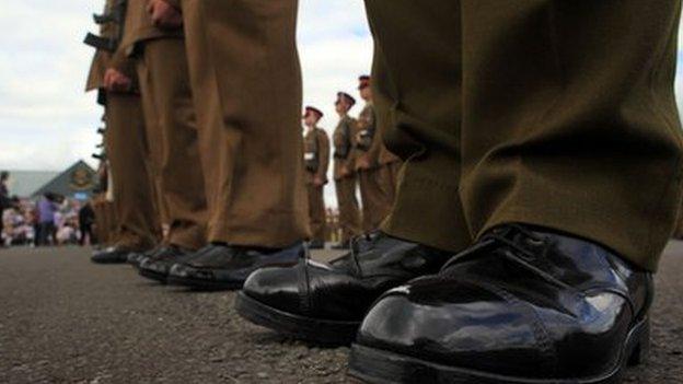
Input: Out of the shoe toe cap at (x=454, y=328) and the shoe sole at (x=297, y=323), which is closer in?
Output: shoe toe cap
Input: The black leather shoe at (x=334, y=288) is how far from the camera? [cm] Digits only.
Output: 121.3
